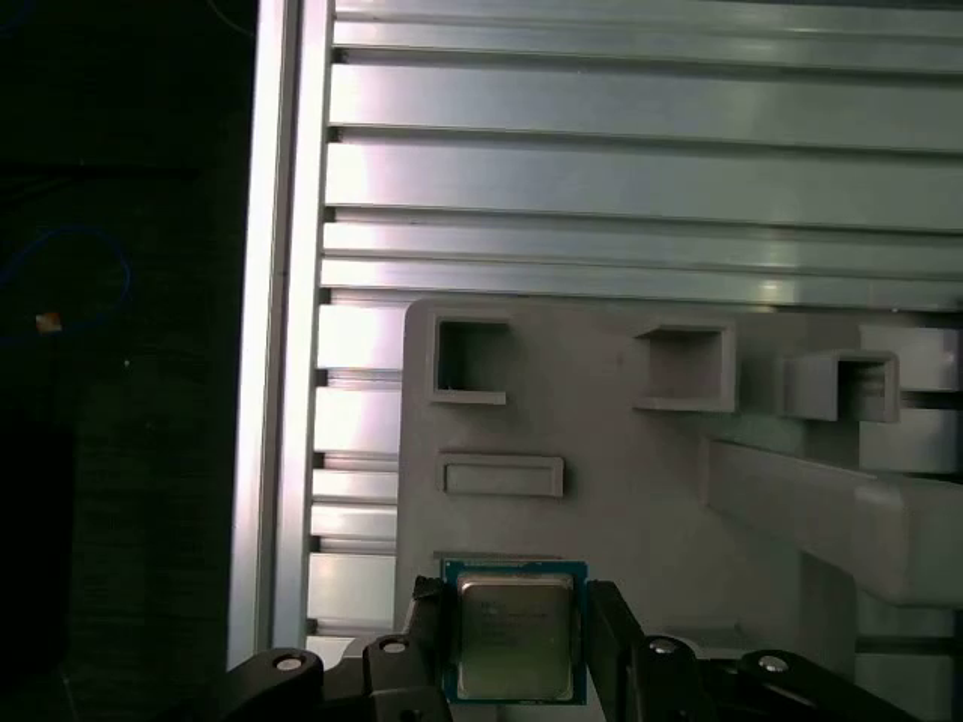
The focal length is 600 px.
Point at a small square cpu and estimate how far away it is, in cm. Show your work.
Position in the image: (516, 653)
Opposite edges: (455, 631), (580, 631)
Apparent size = 580 − 455 = 125 px
Actual size ≈ 3.1 cm
Distance = focal length × actual size ÷ apparent size = 600 × 3.1 ÷ 125 = 14.9 cm
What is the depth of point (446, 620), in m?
0.145
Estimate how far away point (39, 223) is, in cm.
113.6
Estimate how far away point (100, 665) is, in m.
1.112
